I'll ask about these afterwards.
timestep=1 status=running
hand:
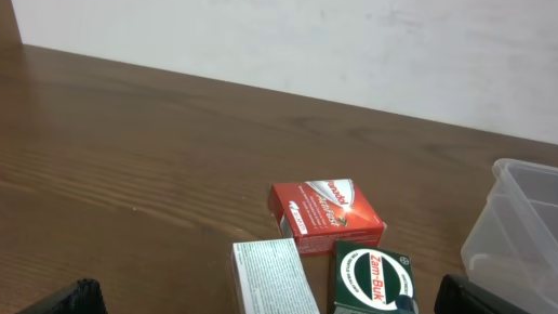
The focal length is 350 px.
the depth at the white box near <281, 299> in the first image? 238 millimeters
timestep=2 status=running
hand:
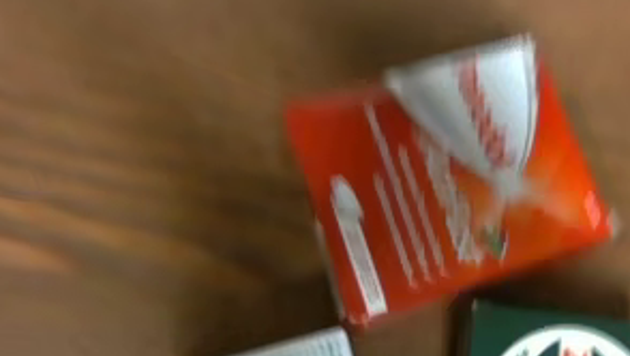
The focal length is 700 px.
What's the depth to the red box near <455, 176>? 202 millimeters
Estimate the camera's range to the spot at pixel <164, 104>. 242 millimeters
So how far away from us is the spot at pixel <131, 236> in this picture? 229 millimeters
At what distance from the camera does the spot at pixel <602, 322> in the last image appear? 196 millimeters
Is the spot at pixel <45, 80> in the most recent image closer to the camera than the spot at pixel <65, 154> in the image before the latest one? yes
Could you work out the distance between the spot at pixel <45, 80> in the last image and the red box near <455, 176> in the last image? 137 millimeters
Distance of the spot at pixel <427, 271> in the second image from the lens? 195 millimeters
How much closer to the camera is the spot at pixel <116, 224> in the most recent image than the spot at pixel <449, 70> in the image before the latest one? 327 millimeters
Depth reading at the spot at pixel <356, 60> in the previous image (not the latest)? 565 millimeters
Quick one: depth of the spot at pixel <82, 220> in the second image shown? 230 millimeters
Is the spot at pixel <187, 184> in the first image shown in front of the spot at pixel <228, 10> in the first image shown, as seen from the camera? yes
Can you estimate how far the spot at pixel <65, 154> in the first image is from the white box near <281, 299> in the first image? 294 millimeters
